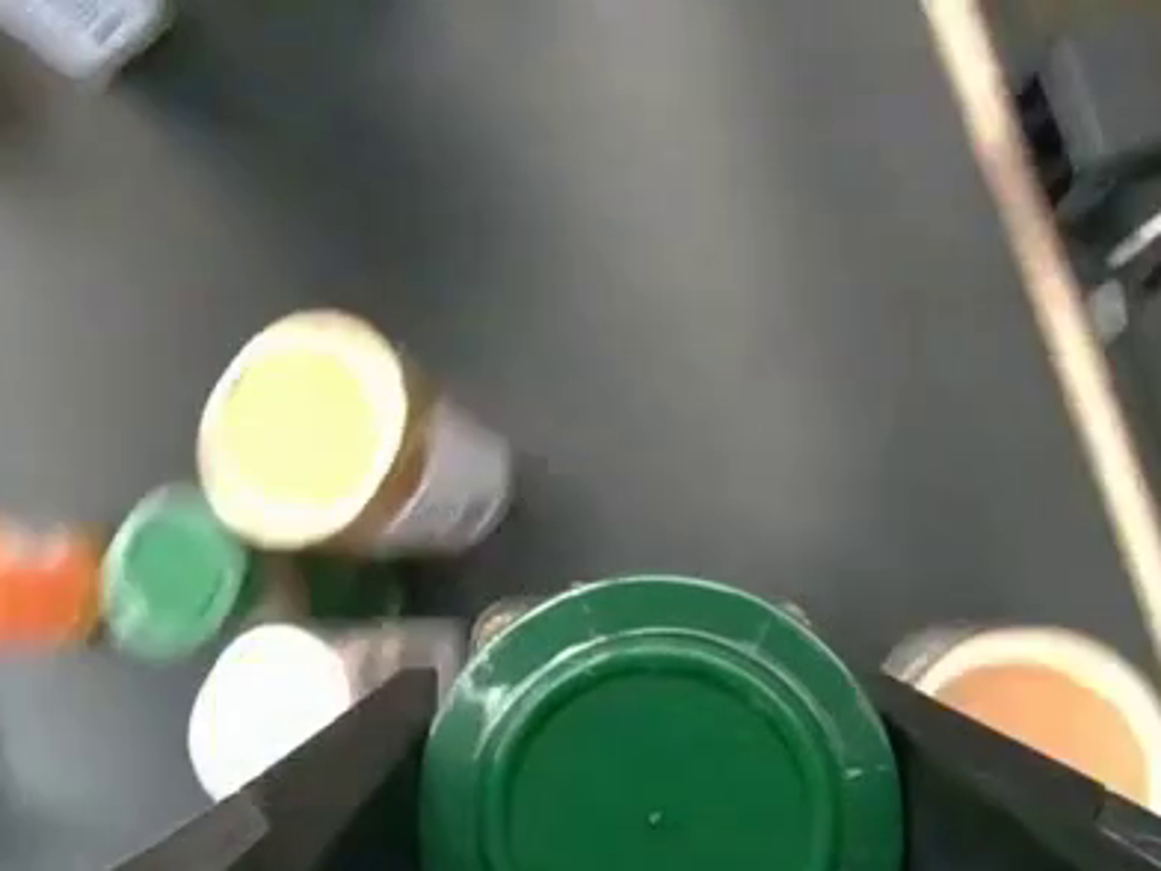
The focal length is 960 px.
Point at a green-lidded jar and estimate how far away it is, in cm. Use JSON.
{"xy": [661, 801], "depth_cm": 8.2}
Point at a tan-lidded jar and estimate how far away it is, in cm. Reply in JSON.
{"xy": [348, 463], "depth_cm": 25.9}
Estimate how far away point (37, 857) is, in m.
0.404
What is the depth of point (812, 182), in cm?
34.3
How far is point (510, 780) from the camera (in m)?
0.083
